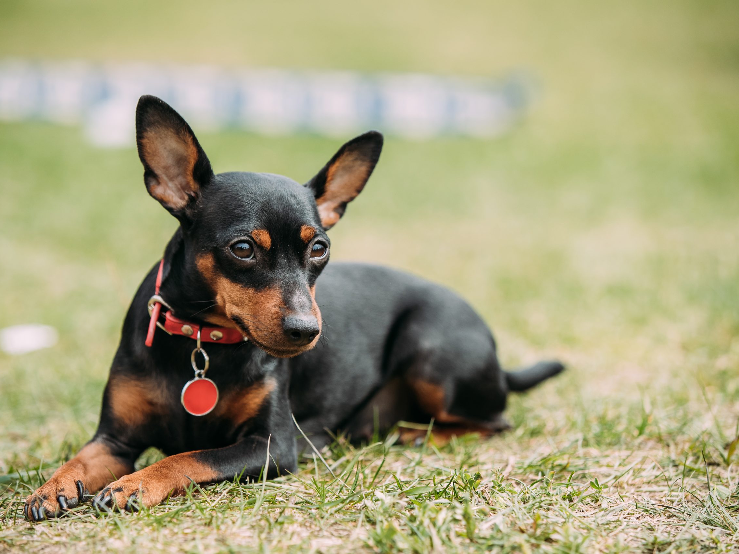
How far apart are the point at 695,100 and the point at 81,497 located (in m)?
18.5

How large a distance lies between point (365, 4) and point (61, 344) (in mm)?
28555

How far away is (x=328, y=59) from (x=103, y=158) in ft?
44.8

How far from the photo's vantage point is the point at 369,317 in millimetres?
3917

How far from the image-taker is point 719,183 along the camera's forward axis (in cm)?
1155

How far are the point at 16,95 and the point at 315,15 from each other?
16.4m

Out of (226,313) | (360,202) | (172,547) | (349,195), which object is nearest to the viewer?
(172,547)

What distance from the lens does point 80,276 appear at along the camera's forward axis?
7.37 meters

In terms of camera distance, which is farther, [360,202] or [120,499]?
[360,202]

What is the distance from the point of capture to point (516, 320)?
20.3 ft

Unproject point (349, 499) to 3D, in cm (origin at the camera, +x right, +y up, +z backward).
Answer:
(-8, -87, -275)

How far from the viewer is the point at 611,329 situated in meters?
6.04

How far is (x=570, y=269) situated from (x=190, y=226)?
575 cm

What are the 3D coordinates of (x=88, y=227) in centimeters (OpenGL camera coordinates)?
(-359, 64, -894)

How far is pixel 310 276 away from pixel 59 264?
18.8ft

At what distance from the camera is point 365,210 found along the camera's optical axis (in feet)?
33.7

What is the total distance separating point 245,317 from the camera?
2.76m

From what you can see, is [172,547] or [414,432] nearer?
[172,547]

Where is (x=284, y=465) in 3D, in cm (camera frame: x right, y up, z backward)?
(-37, -83, -311)

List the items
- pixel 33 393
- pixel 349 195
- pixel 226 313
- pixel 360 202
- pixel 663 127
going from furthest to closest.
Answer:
pixel 663 127 → pixel 360 202 → pixel 33 393 → pixel 349 195 → pixel 226 313

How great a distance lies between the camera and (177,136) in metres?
2.94

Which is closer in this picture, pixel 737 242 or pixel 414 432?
pixel 414 432

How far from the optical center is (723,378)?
467 centimetres
